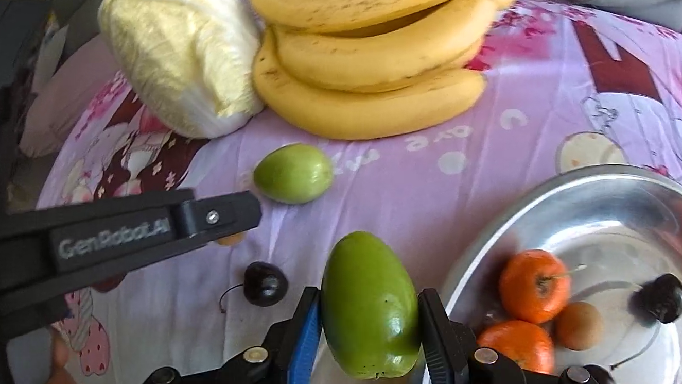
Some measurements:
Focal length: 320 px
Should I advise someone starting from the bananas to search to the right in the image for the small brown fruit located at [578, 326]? yes
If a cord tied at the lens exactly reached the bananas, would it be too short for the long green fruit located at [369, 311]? no
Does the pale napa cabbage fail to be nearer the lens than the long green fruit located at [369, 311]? yes
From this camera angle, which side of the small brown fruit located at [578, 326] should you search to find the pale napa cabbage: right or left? left
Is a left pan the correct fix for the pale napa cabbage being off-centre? yes
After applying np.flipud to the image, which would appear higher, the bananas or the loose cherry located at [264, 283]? the loose cherry
